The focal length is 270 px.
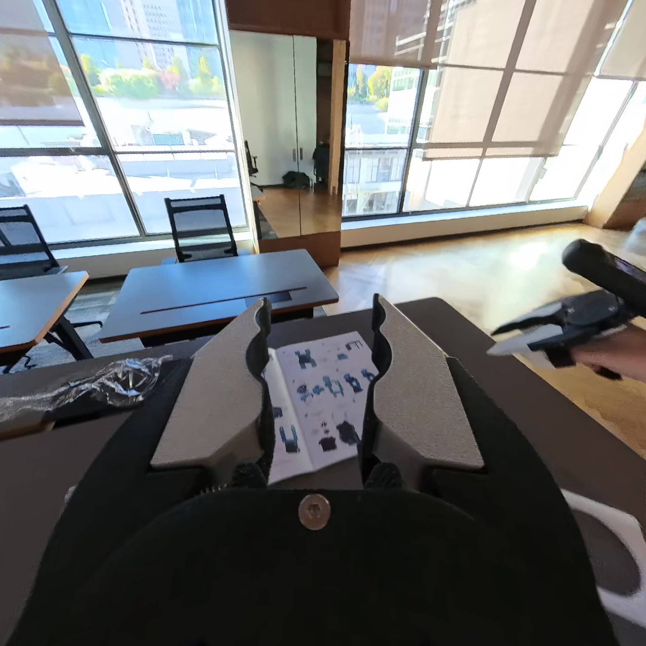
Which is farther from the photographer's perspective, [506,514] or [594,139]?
[594,139]

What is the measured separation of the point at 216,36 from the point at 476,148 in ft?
11.032

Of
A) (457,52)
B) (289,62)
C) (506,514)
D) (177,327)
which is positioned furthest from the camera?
(457,52)

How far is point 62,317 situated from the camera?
1.546m

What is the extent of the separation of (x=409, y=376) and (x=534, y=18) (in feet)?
16.779

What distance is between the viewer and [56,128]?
7.884 feet

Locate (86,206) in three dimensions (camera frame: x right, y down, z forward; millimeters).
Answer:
(-2441, -1206, 2803)

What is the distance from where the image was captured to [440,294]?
2.862 metres

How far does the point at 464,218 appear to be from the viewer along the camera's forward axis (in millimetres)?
4009

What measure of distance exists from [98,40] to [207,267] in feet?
7.195

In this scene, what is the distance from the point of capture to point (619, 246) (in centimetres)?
404.4

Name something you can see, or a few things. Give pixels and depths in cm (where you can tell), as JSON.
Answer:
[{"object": "floor", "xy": [472, 272], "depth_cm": 328.3}, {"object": "dark table", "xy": [548, 431], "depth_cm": 47.2}, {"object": "windows", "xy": [140, 122]}]

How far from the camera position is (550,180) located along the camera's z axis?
4471 mm

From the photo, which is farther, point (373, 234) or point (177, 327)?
point (373, 234)

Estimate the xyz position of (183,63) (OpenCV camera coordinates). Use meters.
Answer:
(-1.251, -2.322, 2.425)

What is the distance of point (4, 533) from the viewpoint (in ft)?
1.145

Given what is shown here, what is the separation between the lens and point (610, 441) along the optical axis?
0.456 m

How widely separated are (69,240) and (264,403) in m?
4.045
